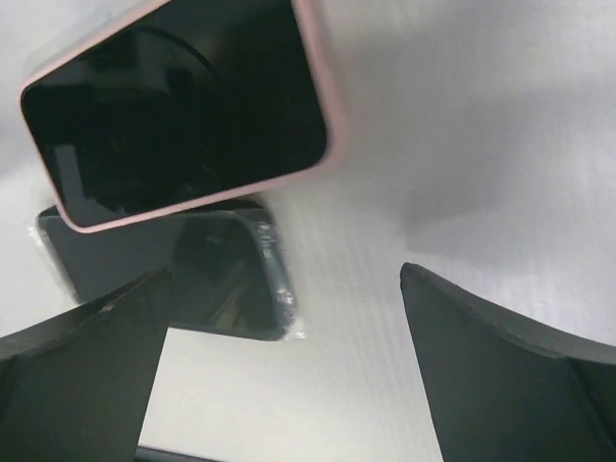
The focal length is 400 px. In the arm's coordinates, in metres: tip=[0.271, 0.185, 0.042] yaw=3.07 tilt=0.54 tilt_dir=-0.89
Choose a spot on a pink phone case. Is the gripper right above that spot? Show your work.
Pink phone case: pixel (315, 42)
Spot straight below the gripper: (316, 232)
Offset right in the image ~ 0.000 m
Offset up in the image ~ 0.076 m
Image right, in the arm's axes = (cos(yaw), sin(yaw)) = (cos(3.07), sin(3.07)) = (-0.997, 0.072)
Image up, in the arm's axes = (-sin(yaw), cos(yaw)) = (-0.072, -0.997)
Move = offset right * image right + offset up * image up = 0.000 * (-0.997, 0.072) + 0.076 * (-0.072, -0.997) = (-0.005, -0.076) m
New position = tip + move = (0.271, 0.185) + (-0.005, -0.076) = (0.266, 0.109) m
Distance to move = sqrt((-0.005)**2 + (-0.076)**2) = 0.076 m
Lined up (within 0.02 m)? 0.076 >= 0.02, so no
